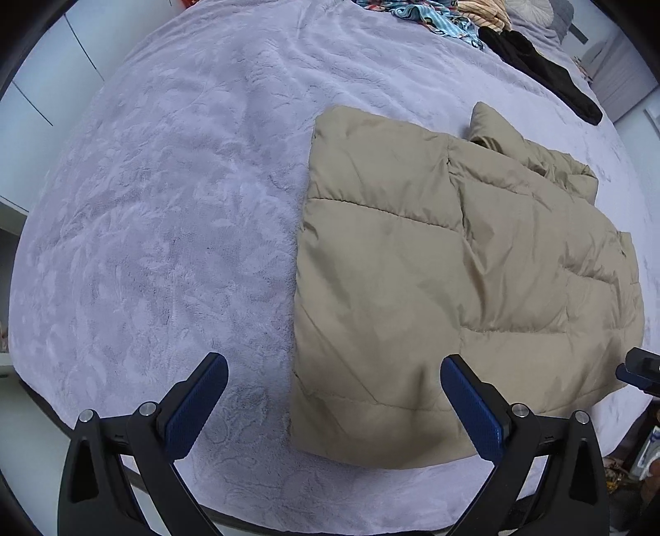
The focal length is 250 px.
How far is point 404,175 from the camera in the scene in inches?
5.96

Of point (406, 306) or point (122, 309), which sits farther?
point (122, 309)

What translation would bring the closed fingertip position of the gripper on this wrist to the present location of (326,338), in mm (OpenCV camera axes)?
(-3, -4, 4)

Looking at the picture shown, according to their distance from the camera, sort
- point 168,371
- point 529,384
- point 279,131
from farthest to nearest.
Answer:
point 279,131 → point 168,371 → point 529,384

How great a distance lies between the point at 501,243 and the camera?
146 millimetres

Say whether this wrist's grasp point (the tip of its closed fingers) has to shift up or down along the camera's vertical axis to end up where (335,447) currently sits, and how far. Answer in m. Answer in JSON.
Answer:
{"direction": "down", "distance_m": 0.072}

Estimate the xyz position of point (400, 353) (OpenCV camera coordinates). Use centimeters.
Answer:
(3.8, 4.0, 13.4)

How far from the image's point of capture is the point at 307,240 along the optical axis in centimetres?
14.2

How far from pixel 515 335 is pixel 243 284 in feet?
0.679

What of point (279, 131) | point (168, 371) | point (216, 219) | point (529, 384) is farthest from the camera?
point (279, 131)

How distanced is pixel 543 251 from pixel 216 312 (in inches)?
10.21

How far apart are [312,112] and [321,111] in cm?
1.1

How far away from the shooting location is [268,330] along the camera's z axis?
180mm

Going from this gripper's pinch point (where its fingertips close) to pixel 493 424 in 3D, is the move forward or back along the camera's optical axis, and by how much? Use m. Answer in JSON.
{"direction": "back", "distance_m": 0.075}

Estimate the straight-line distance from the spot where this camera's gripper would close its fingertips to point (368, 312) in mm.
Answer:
27

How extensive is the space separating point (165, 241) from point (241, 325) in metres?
0.107

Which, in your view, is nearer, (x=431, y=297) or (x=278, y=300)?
(x=431, y=297)

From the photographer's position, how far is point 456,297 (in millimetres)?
142

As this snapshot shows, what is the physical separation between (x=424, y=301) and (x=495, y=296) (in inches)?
2.18

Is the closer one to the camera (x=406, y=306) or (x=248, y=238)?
(x=406, y=306)

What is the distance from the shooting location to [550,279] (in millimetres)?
142

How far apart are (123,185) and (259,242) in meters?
0.191

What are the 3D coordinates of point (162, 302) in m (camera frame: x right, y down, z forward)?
(-0.140, 0.018, 0.175)

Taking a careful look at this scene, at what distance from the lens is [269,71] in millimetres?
236

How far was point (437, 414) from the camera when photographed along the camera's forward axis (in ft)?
0.433

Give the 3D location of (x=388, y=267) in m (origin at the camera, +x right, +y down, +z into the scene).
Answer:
(0.032, -0.007, 0.140)

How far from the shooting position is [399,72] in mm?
272
